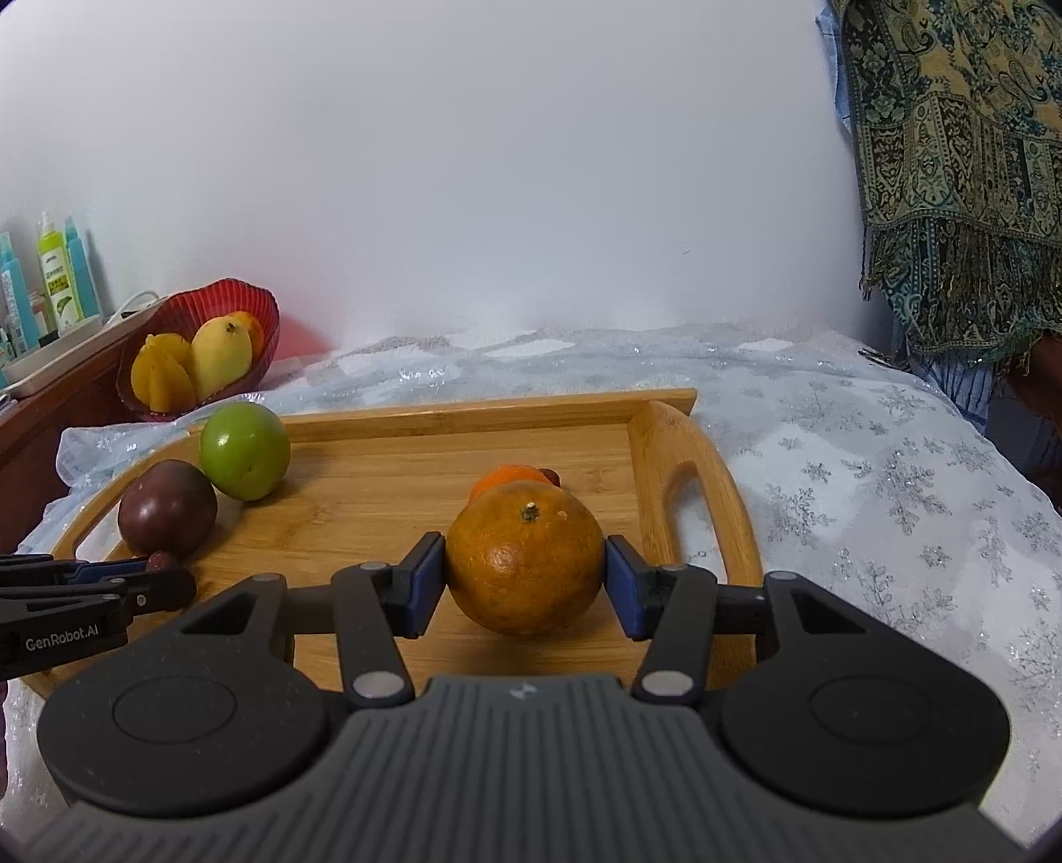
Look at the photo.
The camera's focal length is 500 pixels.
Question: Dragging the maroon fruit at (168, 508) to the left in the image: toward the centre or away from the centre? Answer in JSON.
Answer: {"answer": "away from the centre"}

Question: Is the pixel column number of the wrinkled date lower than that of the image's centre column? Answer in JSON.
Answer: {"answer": "yes"}

